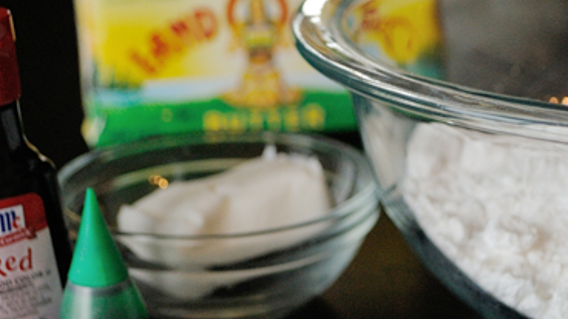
In the comparison between the spot at pixel [212, 45] and the bottle label seen at [11, 290], the closer to the camera is the bottle label seen at [11, 290].
Between the spot at pixel [240, 251] and the spot at pixel [244, 16], the more distant from the lens is the spot at pixel [244, 16].
The small glass bowl seen at [241, 278] has a depth from the camera of fifteen inches.
The small glass bowl seen at [241, 278] and the spot at pixel [244, 16] are seven inches apart.
Along the camera's viewing axis, the spot at pixel [527, 165] is fourteen inches out.
Straight-line distance, the bottle label seen at [11, 290] to the spot at pixel [240, 251]: three inches.
Straight-line distance, the spot at pixel [212, 45] to the spot at pixel [527, 165]: eight inches.
